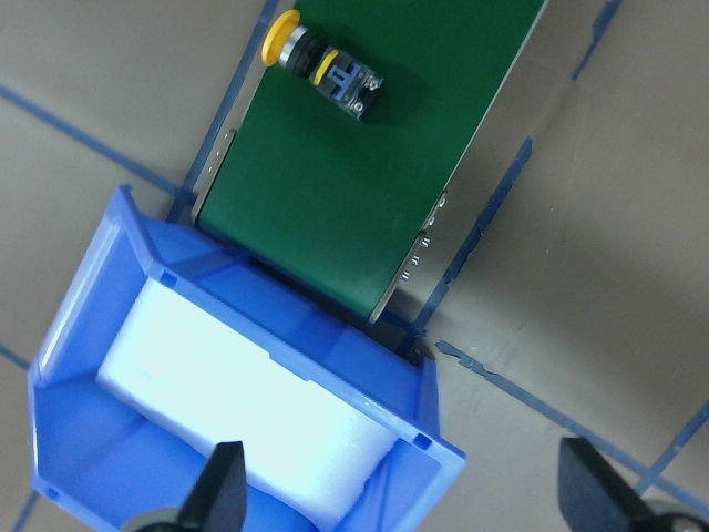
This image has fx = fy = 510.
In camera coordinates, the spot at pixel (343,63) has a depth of 0.340 meters.
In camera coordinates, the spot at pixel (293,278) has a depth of 0.392 meters.
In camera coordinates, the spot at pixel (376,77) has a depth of 0.344 meters.
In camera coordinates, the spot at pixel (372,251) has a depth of 0.376 meters.
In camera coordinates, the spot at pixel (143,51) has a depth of 0.450 meters.
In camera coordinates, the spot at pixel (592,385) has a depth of 0.439 meters.
